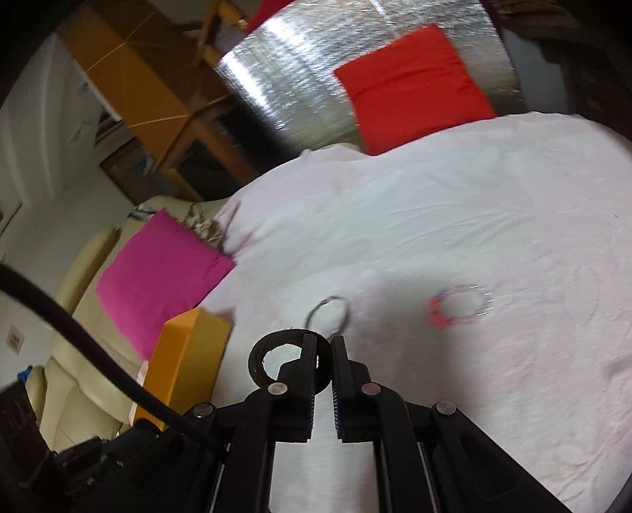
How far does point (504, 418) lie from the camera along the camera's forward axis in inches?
4.25

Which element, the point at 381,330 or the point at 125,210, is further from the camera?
the point at 125,210

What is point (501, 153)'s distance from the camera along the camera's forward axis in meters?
0.264

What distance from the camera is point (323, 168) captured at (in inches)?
20.60

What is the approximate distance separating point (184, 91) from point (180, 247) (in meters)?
0.672

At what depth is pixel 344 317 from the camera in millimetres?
259

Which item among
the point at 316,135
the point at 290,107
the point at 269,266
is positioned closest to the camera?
the point at 269,266

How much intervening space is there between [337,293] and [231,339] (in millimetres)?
196

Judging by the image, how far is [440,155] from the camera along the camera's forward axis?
355 mm

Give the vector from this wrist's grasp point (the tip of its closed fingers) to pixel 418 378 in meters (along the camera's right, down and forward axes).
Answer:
(0.078, 0.043, 0.041)

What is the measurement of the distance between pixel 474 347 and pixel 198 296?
1.915ft

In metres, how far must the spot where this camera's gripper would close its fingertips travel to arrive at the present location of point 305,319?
0.168

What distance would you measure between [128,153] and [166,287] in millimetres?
4864

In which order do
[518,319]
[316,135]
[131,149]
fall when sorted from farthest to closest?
[131,149] → [316,135] → [518,319]

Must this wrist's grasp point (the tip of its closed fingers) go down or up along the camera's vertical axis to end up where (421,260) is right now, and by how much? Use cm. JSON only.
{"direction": "up", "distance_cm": 5.5}

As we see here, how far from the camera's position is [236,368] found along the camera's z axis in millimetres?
313

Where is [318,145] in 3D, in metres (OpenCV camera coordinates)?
(-0.003, -0.553, 0.902)

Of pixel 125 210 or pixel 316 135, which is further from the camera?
pixel 125 210

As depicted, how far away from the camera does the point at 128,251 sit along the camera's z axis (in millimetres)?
563

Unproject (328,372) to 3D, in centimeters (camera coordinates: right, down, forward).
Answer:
(0.5, 4.9, 11.9)

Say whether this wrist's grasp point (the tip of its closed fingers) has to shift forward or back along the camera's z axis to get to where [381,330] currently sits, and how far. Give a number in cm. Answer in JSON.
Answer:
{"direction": "forward", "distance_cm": 9.1}

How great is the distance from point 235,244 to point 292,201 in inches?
8.83

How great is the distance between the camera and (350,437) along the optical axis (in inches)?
2.68

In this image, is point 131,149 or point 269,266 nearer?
point 269,266

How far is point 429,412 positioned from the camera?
72 millimetres

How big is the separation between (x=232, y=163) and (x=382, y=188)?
69.8 centimetres

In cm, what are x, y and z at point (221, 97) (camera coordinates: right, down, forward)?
(-41.1, -75.5, 74.4)
